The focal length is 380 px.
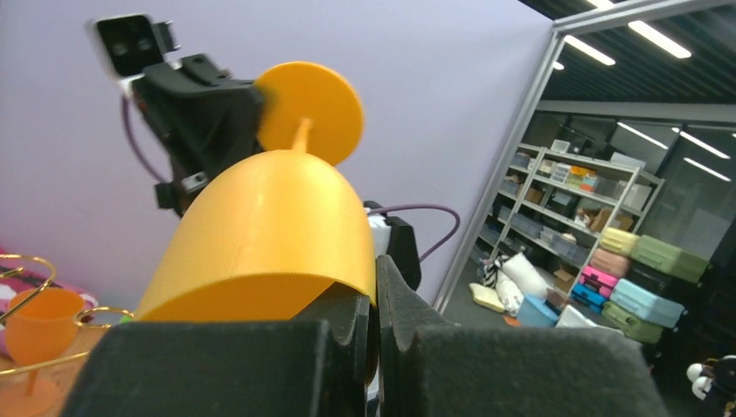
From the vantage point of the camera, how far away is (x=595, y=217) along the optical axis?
4.17 metres

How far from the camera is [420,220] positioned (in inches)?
35.59

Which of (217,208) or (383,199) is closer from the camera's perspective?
(217,208)

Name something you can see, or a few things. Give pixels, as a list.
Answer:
- glass bowl (269, 234)

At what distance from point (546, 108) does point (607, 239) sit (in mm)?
2162

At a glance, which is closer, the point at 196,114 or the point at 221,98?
the point at 221,98

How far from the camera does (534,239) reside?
4548mm

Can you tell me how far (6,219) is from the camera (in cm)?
71.5

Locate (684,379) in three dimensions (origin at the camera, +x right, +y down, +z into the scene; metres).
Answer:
(2.717, 1.462, 3.249)

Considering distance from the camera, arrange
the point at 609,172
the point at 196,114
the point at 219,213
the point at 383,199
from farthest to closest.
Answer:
the point at 609,172
the point at 383,199
the point at 196,114
the point at 219,213

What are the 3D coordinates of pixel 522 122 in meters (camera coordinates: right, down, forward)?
(0.344, -0.211, 0.873)

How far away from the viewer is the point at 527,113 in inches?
34.16

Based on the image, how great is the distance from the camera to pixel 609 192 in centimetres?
410.1

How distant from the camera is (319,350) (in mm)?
38

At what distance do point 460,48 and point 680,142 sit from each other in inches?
176.77

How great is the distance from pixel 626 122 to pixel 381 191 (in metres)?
4.80

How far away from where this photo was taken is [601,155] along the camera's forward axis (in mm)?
4448

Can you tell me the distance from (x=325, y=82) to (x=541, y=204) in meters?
4.98
